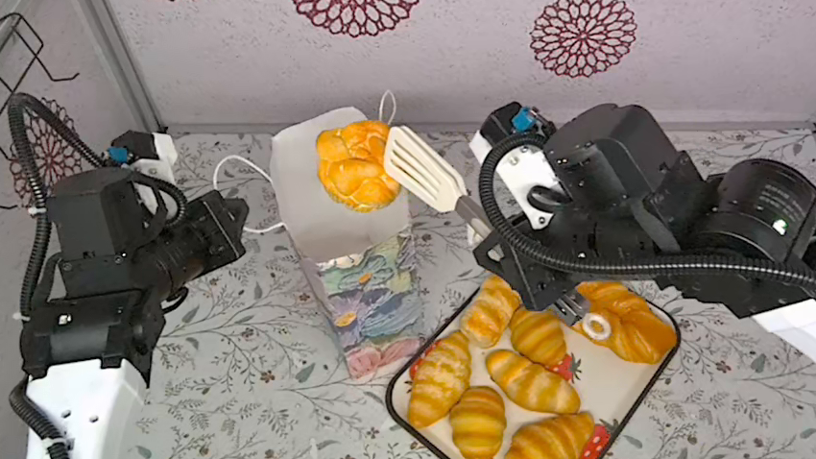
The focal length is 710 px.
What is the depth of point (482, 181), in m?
0.476
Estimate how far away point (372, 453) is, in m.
0.886
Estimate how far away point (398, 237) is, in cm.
78.3
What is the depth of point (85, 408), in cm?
46.7
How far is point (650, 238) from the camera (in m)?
0.422
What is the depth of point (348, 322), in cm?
84.0
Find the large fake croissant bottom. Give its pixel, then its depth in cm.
(541, 457), 83.0 cm
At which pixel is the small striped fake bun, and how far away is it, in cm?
(478, 412), 87.3 cm
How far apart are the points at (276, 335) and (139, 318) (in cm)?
48.1
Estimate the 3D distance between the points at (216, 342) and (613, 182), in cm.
72.8
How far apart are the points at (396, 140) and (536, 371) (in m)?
0.422
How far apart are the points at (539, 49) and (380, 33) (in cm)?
25.8
